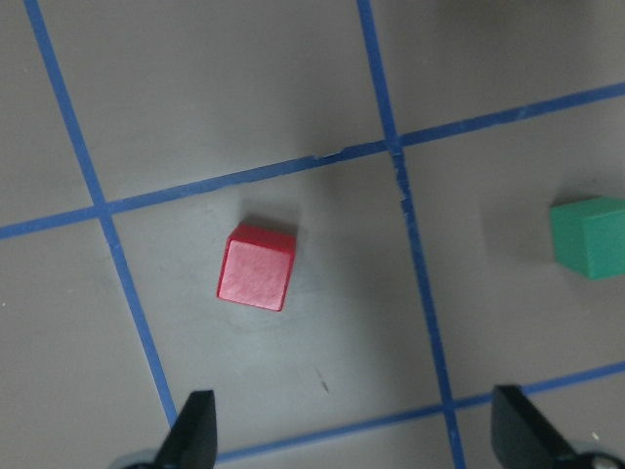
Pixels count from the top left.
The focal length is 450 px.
Estimate the sideways and vertical offset of the red block from the gripper's line of sight. Report lengths in centimetres. Tell me briefly.
Answer: 5.0 cm left and 2.3 cm up.
26 cm forward along the gripper axis — would that still leave it short of the red block? Answer yes or no.
Answer: no
